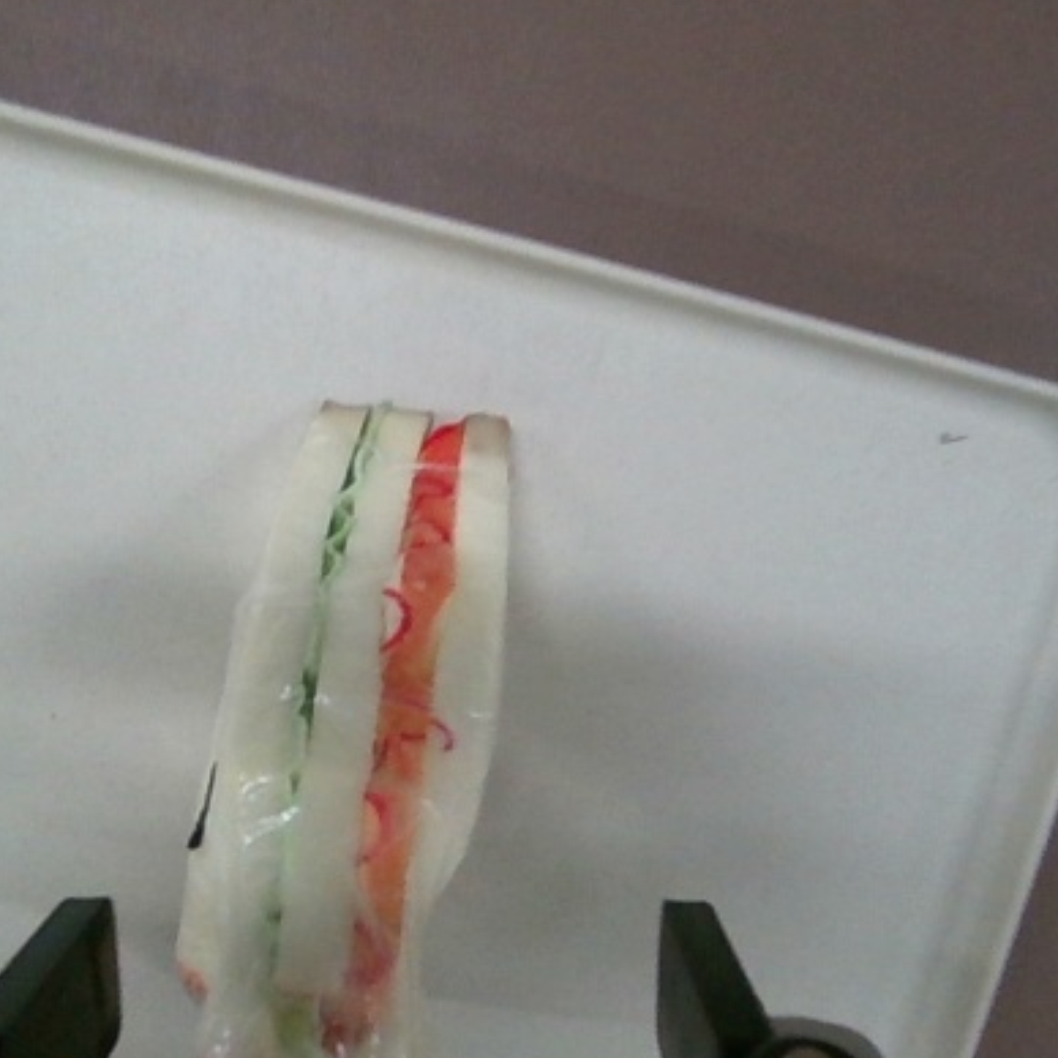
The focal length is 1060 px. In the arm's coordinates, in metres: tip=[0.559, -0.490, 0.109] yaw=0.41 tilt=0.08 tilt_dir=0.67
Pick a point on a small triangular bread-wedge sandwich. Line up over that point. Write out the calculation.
Small triangular bread-wedge sandwich: at (344, 794)
Going straight down, the gripper lands at: (393, 880)
Error right in the picture ≈ -0.009 m
Error up in the picture ≈ 0.013 m
Picture right, in the arm's axes = (cos(yaw), sin(yaw)) = (cos(0.41), sin(0.41)) = (0.917, 0.399)
Picture up, in the arm's axes = (-sin(yaw), cos(yaw)) = (-0.399, 0.917)
Move = error right * picture right + error up * picture up = -0.009 * (0.917, 0.399) + 0.013 * (-0.399, 0.917) = (-0.013, 0.008) m
Goal = tip + move = (0.559, -0.490) + (-0.013, 0.008) = (0.546, -0.482) m
Length of the move = sqrt((-0.013)^2 + 0.008^2) = 0.015 m
Lined up before the move (within 0.02 m)? 0.015 < 0.02, so yes
